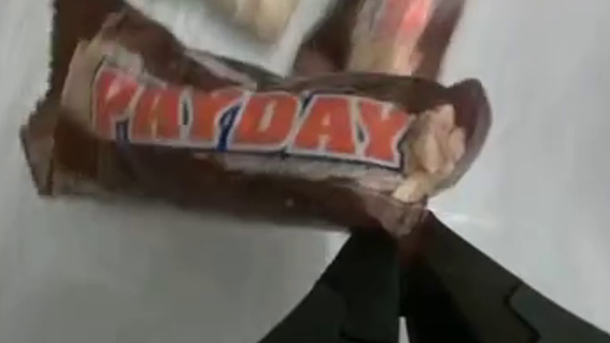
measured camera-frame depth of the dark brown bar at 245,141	96 mm
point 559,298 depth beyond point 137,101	65 mm
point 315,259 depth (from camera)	158 mm
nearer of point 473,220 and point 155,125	Point 155,125
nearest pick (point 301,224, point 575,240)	Point 301,224
